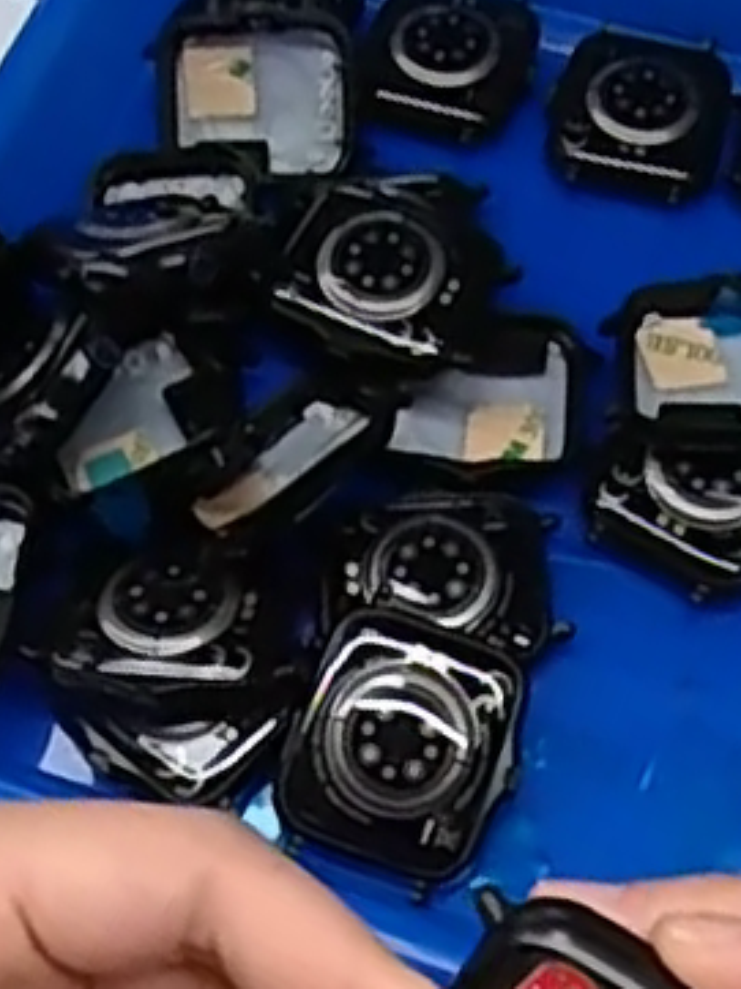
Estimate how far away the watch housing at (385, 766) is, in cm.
26.3
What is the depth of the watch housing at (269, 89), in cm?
33.4
